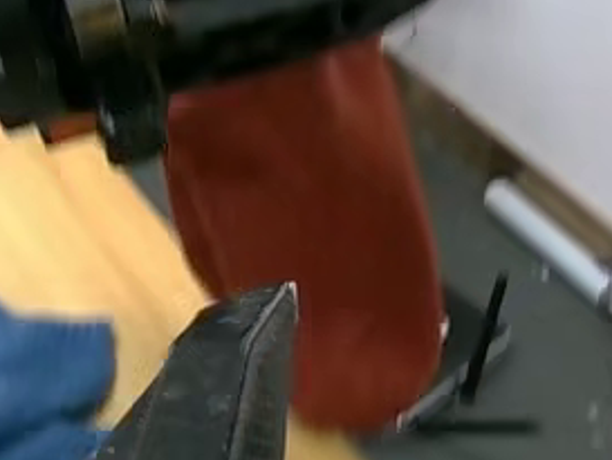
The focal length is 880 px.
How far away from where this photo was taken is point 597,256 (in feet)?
4.118

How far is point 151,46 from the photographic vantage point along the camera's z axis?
158 mm

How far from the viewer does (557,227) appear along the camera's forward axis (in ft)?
4.204

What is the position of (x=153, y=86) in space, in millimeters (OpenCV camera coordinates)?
(-28, -26, 164)

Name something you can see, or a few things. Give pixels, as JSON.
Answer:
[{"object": "hanging rust red sock", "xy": [306, 236]}]

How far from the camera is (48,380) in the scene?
36.6 cm

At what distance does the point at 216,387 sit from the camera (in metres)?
0.076

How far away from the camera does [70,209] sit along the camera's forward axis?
0.470 meters

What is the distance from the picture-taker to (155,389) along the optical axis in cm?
7.8

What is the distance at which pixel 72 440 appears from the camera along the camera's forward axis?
0.342m

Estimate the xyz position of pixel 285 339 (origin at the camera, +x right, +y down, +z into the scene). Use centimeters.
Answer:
(-0.2, 1.2, 9.6)
